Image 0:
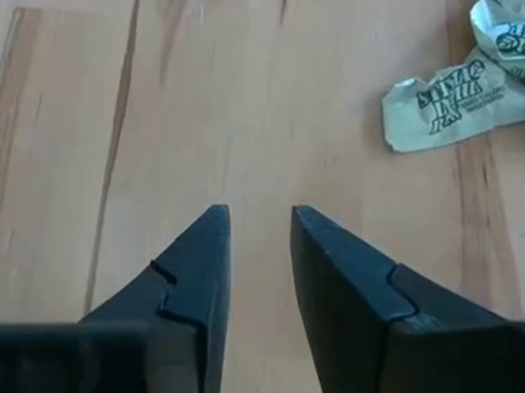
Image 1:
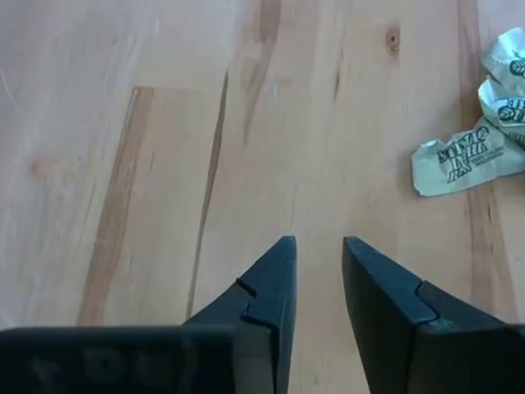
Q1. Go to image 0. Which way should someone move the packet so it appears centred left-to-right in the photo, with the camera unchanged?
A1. left

